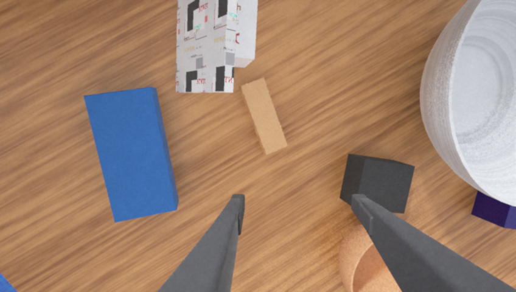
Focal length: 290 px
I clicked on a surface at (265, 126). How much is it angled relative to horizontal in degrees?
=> 0°.
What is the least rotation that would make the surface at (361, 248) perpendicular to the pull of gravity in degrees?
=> 89°.
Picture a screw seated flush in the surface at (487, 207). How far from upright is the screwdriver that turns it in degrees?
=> 90°.
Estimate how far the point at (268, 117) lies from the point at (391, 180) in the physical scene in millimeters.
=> 174 millimeters.
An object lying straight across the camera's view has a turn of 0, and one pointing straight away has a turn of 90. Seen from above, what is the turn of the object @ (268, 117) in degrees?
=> 69°.
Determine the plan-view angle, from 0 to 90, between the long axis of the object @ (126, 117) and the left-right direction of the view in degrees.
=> 82°.
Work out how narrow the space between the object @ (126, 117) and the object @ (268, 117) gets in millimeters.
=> 94 millimeters.
